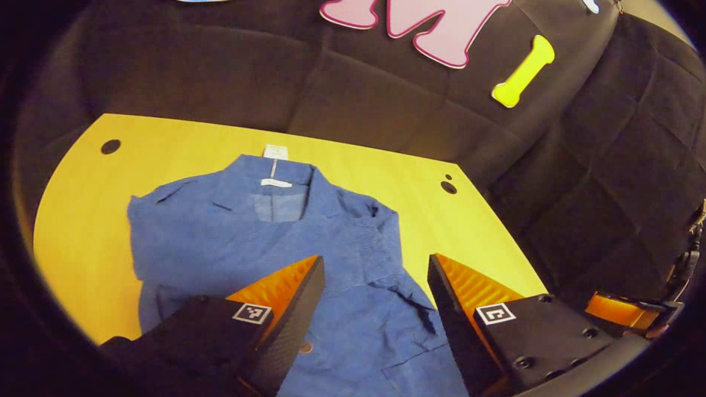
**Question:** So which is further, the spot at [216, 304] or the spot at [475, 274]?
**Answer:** the spot at [475, 274]

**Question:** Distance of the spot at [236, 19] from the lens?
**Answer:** 28.3 centimeters

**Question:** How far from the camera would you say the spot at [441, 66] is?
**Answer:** 40.5 centimeters

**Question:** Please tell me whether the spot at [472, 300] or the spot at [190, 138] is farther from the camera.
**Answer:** the spot at [190, 138]

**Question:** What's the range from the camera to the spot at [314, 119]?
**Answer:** 49.4 centimeters

